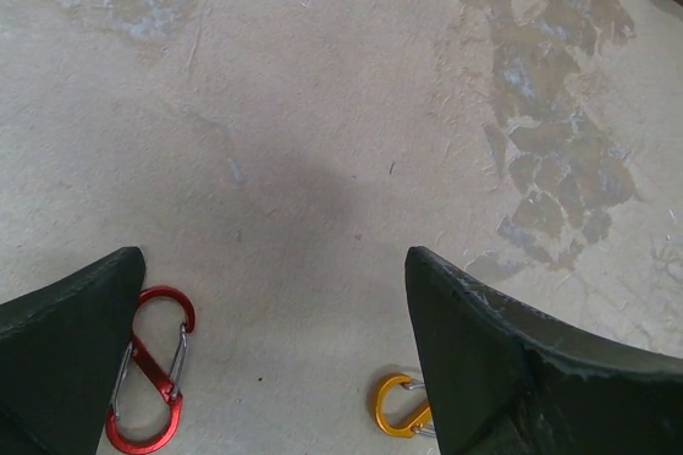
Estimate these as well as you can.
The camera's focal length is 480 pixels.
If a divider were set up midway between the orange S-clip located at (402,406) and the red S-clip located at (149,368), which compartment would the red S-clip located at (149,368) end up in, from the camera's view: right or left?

Left.

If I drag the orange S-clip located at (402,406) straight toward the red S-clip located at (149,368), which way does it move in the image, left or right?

Left.

